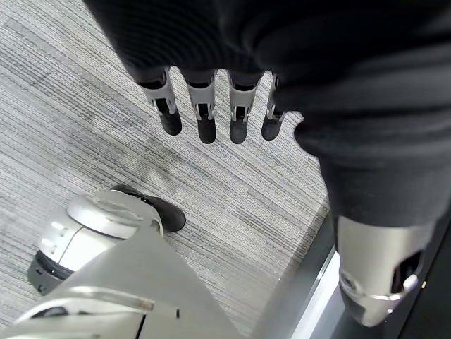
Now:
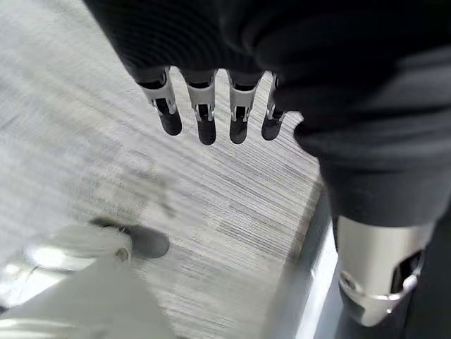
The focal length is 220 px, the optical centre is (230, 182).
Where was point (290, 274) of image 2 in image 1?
[297, 267]
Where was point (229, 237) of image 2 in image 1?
[243, 223]
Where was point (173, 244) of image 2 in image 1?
[189, 221]
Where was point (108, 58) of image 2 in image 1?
hidden
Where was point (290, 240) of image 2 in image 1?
[302, 235]
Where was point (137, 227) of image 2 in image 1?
[157, 199]
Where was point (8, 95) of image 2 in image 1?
[44, 50]
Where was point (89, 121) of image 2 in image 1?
[122, 87]
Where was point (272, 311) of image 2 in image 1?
[274, 299]
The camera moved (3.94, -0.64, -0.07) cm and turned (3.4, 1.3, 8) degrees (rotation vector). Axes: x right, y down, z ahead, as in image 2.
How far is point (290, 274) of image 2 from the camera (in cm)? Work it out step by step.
Match in image 1: (297, 267)
Lens distortion: small
Without the rotation = (297, 267) rotated by (-3.4, -1.3, -8) degrees = (305, 272)
Disparity in x = 305 − 290 = 15 px
Pixels from centre = 305 − 230 = 75 px
Depth = (focal length × move right − pixels from centre × move ahead) ÷ disparity = (220 × 3.94 − 75 × (-0.07)) ÷ 15 = (866.8 − (-5.25)) ÷ 15 = 872.05 ÷ 15 = 58.1 cm
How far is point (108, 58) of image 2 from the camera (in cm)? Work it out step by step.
Match in image 1: hidden, so can't triangulate
Estimated depth ≈ 50.1 cm
